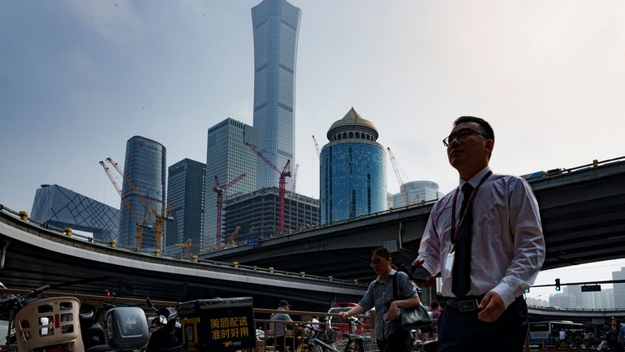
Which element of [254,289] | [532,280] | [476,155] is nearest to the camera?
[532,280]

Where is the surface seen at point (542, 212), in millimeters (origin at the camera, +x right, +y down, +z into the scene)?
(17552, 2786, 39750)

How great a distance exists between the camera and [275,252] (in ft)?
190

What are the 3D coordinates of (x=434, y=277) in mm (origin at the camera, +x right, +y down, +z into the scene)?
(705, 585, 3006)

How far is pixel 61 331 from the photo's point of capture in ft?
17.5

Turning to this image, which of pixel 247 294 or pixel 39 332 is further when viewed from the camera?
pixel 247 294

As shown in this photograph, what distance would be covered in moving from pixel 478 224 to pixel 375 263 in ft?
10.1

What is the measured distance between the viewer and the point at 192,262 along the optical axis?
149 feet

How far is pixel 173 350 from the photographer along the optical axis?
227 inches

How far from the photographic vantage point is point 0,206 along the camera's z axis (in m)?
29.5

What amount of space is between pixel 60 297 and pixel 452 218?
4.31 metres

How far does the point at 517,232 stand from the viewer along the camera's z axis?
2.58 meters

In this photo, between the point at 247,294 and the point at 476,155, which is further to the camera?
the point at 247,294

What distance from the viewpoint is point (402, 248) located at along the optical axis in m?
44.7

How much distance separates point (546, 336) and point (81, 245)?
41.6m

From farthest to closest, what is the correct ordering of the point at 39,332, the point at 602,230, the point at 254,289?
the point at 254,289 > the point at 602,230 > the point at 39,332

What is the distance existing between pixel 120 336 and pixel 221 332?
3.55 feet

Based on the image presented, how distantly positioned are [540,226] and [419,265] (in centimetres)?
73

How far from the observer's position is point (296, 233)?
5475cm

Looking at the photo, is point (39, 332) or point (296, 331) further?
point (296, 331)

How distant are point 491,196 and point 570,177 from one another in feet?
118

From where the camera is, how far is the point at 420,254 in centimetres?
313

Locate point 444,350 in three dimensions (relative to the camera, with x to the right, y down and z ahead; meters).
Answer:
(0.67, 0.88, 2.64)
